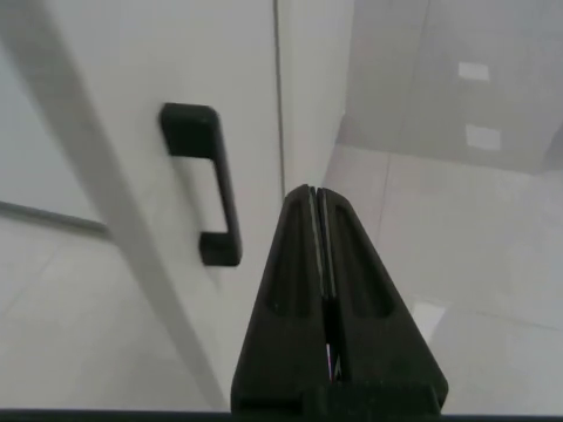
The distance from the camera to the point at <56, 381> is 793 mm.
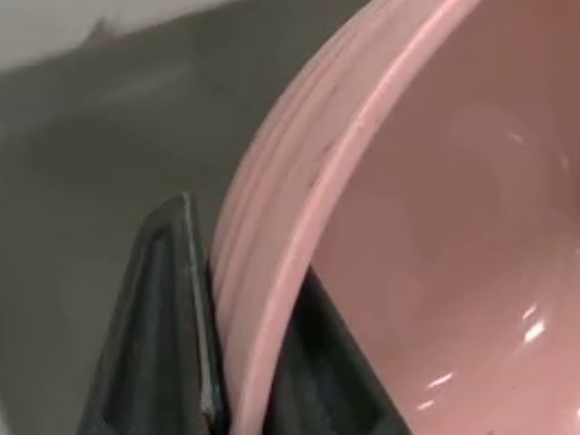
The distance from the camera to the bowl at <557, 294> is 179 mm.
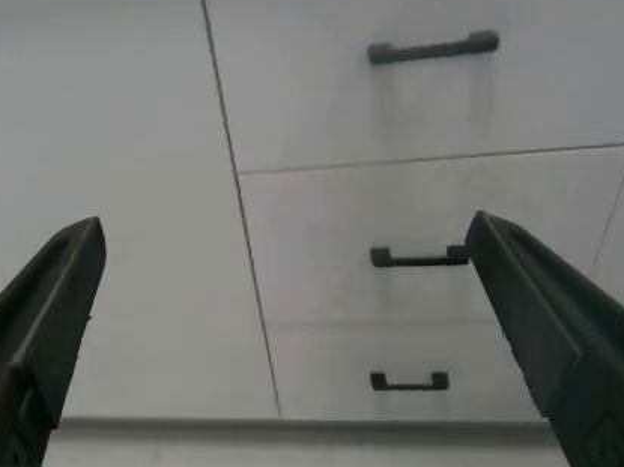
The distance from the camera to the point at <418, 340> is 666 mm.
